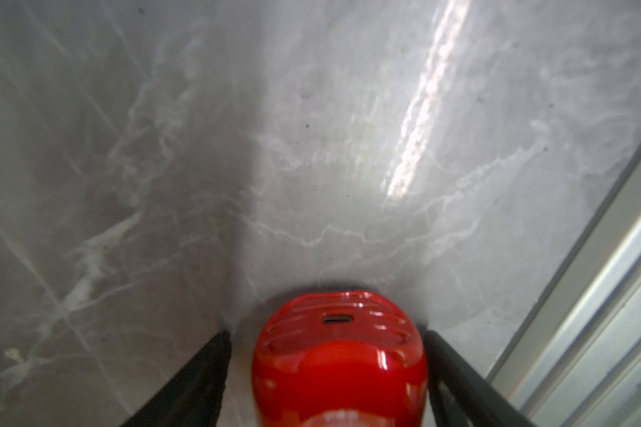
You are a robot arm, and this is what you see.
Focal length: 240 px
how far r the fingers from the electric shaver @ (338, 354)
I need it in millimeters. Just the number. 34
